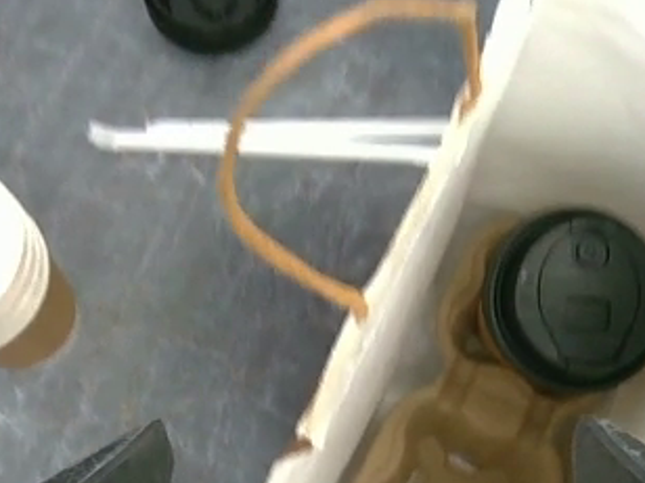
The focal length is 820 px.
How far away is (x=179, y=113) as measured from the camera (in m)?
0.569

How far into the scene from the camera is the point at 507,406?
0.434 metres

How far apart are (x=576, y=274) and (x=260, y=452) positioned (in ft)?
0.724

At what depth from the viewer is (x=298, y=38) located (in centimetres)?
58.8

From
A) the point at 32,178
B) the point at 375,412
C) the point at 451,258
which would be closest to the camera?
the point at 375,412

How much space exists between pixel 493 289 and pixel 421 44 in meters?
0.261

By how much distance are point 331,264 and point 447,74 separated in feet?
0.521

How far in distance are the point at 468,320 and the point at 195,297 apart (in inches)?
6.87

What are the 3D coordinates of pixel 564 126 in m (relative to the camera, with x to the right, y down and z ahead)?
(0.104, -0.049, 0.355)

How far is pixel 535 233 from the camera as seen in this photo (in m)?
0.379

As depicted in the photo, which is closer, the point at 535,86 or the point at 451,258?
the point at 535,86

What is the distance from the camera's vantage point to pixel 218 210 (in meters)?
0.542

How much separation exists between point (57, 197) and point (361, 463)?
0.873 feet

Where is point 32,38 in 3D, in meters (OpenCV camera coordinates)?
(-0.198, -0.138, 0.596)

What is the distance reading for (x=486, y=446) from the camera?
44.7 cm

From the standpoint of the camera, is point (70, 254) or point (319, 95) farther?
point (319, 95)

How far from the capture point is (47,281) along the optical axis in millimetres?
432

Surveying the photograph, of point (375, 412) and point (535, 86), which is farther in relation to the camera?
point (375, 412)

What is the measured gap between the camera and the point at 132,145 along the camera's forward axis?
1.839ft

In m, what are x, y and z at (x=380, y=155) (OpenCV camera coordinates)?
(0.039, -0.056, 0.550)

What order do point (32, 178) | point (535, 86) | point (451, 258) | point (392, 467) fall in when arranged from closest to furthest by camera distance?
point (535, 86) → point (392, 467) → point (451, 258) → point (32, 178)

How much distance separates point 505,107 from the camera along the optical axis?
1.187 ft

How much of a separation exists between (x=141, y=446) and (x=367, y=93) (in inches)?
18.10
